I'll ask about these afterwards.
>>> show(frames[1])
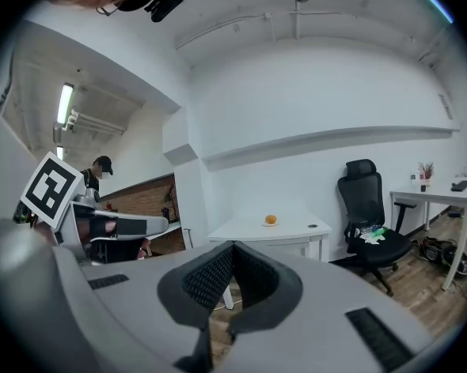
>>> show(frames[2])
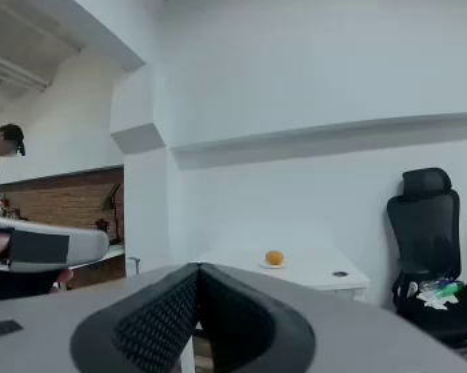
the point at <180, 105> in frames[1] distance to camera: 1174 millimeters
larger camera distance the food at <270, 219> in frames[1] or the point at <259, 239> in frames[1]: The food at <270, 219> in frames[1]
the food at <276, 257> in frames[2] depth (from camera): 952 millimeters
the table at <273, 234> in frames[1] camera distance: 680 millimeters
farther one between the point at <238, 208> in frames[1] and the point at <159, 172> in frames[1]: The point at <159, 172> in frames[1]
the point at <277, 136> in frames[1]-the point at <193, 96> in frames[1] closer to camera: The point at <277, 136> in frames[1]
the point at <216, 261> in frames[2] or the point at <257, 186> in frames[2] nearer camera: The point at <216, 261> in frames[2]
